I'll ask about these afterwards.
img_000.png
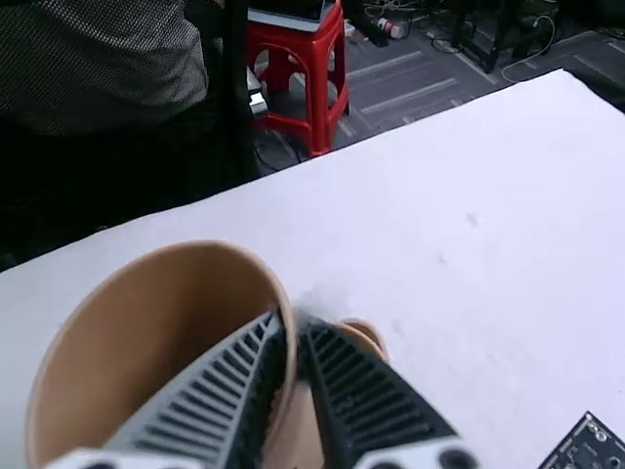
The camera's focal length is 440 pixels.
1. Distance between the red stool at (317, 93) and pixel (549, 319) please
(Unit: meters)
0.852 metres
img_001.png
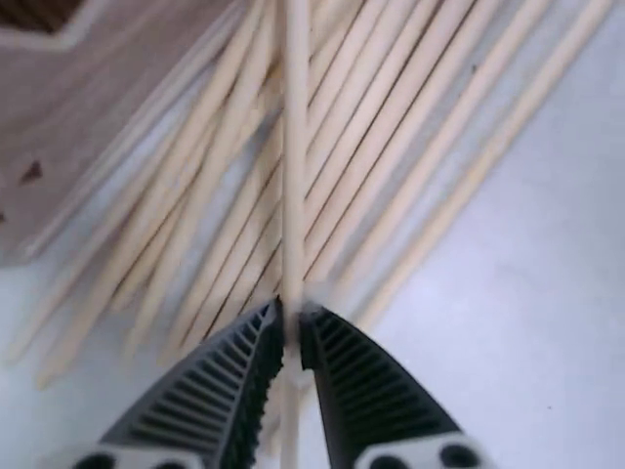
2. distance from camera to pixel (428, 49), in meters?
0.111 metres
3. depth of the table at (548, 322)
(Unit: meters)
0.135 metres
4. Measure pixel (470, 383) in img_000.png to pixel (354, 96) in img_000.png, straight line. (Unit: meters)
1.311 metres
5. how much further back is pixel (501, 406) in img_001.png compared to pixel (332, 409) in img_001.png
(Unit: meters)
0.053 metres
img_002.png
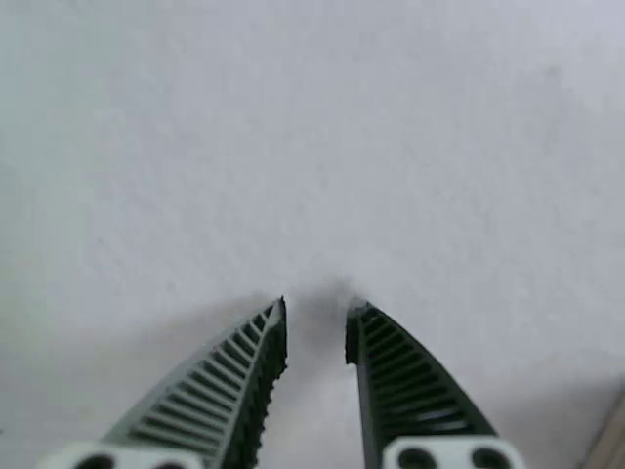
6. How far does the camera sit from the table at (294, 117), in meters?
0.129 metres
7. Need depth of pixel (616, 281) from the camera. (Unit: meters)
0.132 metres
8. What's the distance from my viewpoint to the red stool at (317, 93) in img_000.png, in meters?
1.102 metres
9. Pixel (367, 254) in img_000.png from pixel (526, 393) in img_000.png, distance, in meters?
0.166 metres
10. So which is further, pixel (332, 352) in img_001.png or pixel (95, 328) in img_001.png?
Pixel (95, 328) in img_001.png
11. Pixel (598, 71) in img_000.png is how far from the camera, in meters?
1.627 metres
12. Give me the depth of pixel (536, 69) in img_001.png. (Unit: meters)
0.111 metres
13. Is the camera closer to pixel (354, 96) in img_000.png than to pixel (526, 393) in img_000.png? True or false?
False
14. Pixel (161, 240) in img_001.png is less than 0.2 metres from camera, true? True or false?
True
